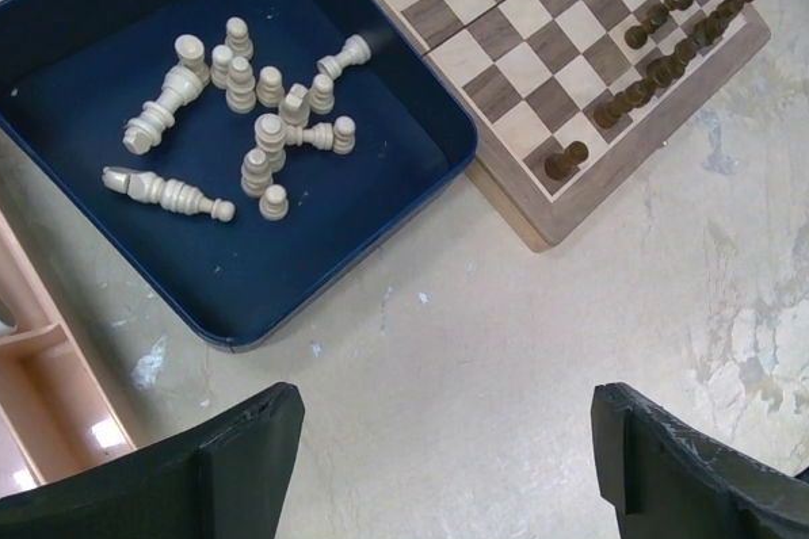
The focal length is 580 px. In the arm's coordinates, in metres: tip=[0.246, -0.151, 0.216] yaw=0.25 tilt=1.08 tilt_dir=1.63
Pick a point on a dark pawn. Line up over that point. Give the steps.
Dark pawn: pixel (569, 157)
Spot straight below the gripper: (349, 413)
Offset right in the image ≈ 0.116 m
Offset up in the image ≈ 0.153 m
Image right, in the arm's axes = (cos(yaw), sin(yaw)) = (cos(0.25), sin(0.25)) = (0.969, 0.247)
Image up, in the arm's axes = (-sin(yaw), cos(yaw)) = (-0.247, 0.969)
Move = offset right × image right + offset up × image up = 0.116 × (0.969, 0.247) + 0.153 × (-0.247, 0.969) = (0.075, 0.177) m
Goal = tip + move = (0.246, -0.151) + (0.075, 0.177) = (0.321, 0.026) m
Length of the move = √(0.075² + 0.177²) = 0.192 m
Lined up already (within 0.02 m)? 0.192 ≥ 0.02, so no
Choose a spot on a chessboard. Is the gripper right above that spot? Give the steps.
Chessboard: pixel (516, 29)
Spot straight below the gripper: (349, 413)
Offset right in the image ≈ 0.091 m
Offset up in the image ≈ 0.251 m
Image right, in the arm's axes = (cos(yaw), sin(yaw)) = (cos(0.25), sin(0.25)) = (0.969, 0.247)
Image up, in the arm's axes = (-sin(yaw), cos(yaw)) = (-0.247, 0.969)
Move = offset right × image right + offset up × image up = 0.091 × (0.969, 0.247) + 0.251 × (-0.247, 0.969) = (0.026, 0.266) m
Goal = tip + move = (0.246, -0.151) + (0.026, 0.266) = (0.272, 0.115) m
Length of the move = √(0.026² + 0.266²) = 0.267 m
Lined up (within 0.02 m)? 0.267 ≥ 0.02, so no
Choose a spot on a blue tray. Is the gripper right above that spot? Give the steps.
Blue tray: pixel (63, 56)
Spot straight below the gripper: (349, 413)
Offset right in the image ≈ -0.163 m
Offset up in the image ≈ 0.184 m
Image right, in the arm's axes = (cos(yaw), sin(yaw)) = (cos(0.25), sin(0.25)) = (0.969, 0.247)
Image up, in the arm's axes = (-sin(yaw), cos(yaw)) = (-0.247, 0.969)
Move = offset right × image right + offset up × image up = -0.163 × (0.969, 0.247) + 0.184 × (-0.247, 0.969) = (-0.203, 0.138) m
Goal = tip + move = (0.246, -0.151) + (-0.203, 0.138) = (0.043, -0.013) m
Length of the move = √((-0.203)² + 0.138²) = 0.245 m
Lined up (within 0.02 m)? 0.245 ≥ 0.02, so no
